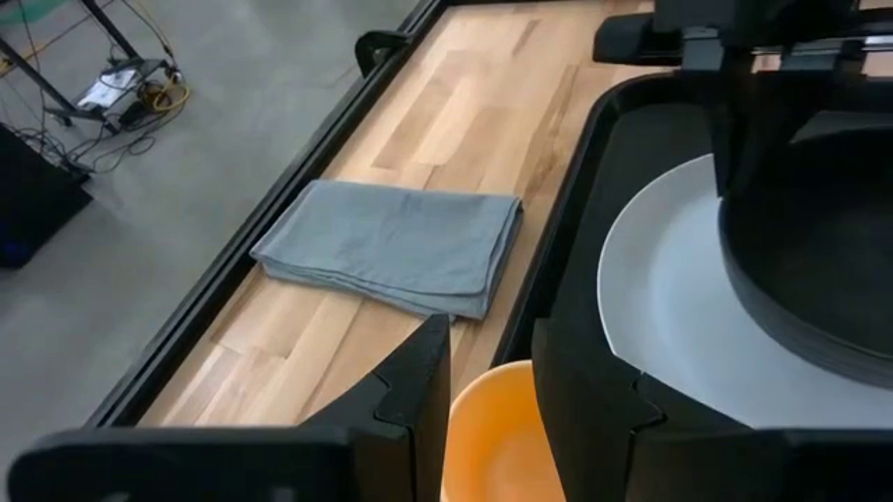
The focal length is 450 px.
Input: Suppose the photo fades out column by column, beginning on the left. Is the white plate at x=684, y=333 gone before the middle of the picture?
Output: No.
Input: Suppose the black bowl at x=807, y=218 gets bumped rightward in the photo. Does that move it toward the centre?
Output: No.
Input: Of two statements, 'the white plate at x=684, y=333 is left of the centre' and 'the white plate at x=684, y=333 is right of the centre', which is false, the first or the second?
Output: The first.
